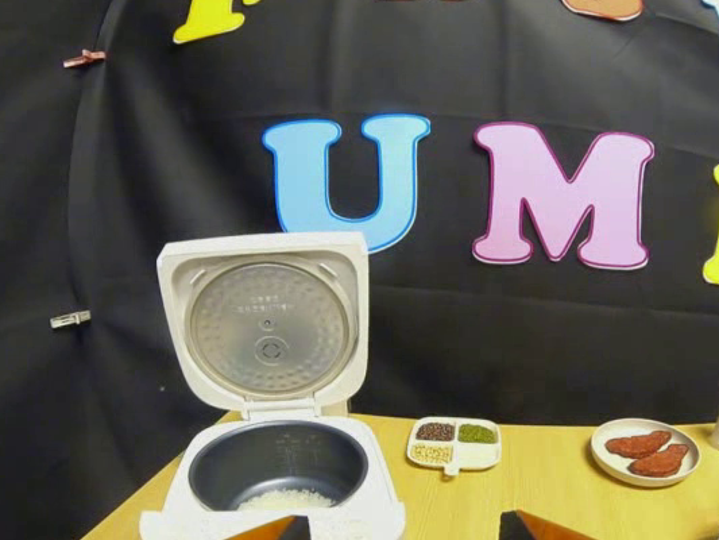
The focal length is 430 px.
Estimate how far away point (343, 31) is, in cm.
68.5
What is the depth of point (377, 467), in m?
0.437
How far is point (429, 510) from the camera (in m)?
0.542
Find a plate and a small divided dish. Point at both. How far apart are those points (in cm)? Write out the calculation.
Plate: at (630, 425), depth ≈ 70.1 cm
Small divided dish: at (451, 442), depth ≈ 70.9 cm
Difference in the image plane ≈ 34.6 cm
Depth difference = 70.9 − 70.1 = 0.8 cm
Straight-line distance = √(difference in the image plane² + depth difference²) = √(34.6² + 0.8²) = 34.6 cm
